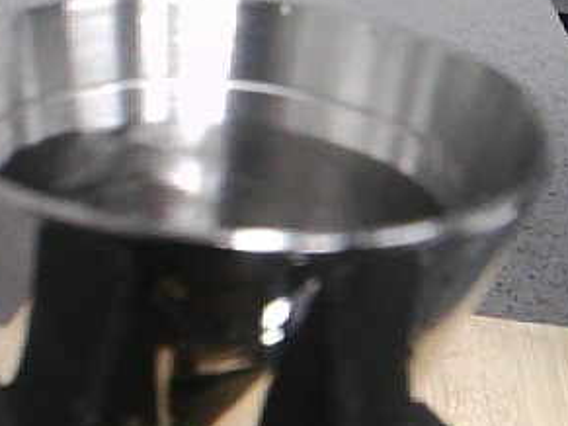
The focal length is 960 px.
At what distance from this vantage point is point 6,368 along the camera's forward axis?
95mm

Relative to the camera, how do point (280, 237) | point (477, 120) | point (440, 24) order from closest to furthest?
point (280, 237)
point (477, 120)
point (440, 24)

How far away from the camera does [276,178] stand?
15.4cm

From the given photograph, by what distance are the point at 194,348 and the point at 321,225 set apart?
73 millimetres

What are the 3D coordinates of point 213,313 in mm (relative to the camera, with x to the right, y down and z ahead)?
(-5, 8, 75)

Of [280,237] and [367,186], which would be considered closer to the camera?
[280,237]

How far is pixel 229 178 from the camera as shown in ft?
0.511

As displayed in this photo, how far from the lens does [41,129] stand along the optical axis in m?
0.147

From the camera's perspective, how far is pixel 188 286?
0.240ft

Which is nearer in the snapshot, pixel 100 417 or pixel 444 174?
pixel 100 417

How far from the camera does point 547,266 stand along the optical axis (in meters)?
0.395

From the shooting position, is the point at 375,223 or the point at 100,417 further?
the point at 375,223

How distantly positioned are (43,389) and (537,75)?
508mm

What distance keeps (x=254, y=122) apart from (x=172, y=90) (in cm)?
1.4

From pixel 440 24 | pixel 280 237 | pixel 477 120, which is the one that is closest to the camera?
pixel 280 237

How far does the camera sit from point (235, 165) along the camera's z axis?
0.510 feet

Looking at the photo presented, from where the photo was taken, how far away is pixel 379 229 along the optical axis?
0.142m

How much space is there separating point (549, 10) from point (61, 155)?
55.4 centimetres

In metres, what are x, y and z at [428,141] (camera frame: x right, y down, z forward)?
(0.022, -0.011, 0.153)

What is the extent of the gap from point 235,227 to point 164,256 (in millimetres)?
81

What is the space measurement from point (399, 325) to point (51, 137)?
73 millimetres

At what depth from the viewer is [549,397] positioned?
30.7cm

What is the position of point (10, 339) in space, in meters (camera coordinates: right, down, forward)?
(-0.027, 0.012, 0.096)
